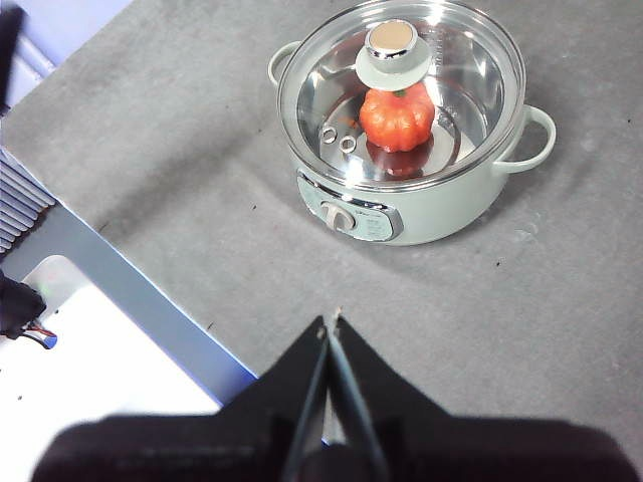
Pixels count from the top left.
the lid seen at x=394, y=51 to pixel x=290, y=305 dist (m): 0.286
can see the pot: yes
